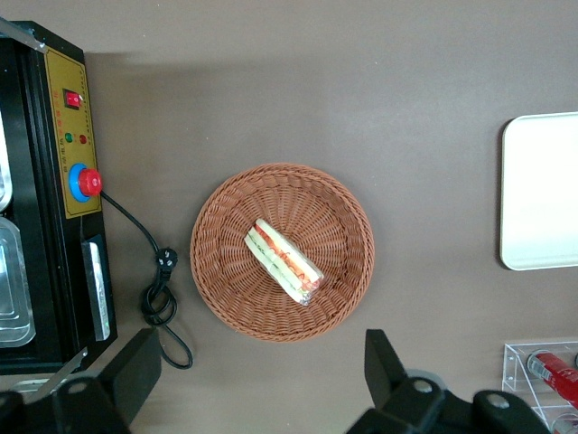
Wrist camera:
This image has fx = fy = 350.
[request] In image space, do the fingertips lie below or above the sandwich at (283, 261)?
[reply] below
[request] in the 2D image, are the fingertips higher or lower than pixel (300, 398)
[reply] higher
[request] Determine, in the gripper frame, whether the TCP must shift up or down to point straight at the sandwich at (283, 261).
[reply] down
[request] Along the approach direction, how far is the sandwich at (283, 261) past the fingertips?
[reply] approximately 34.8 cm
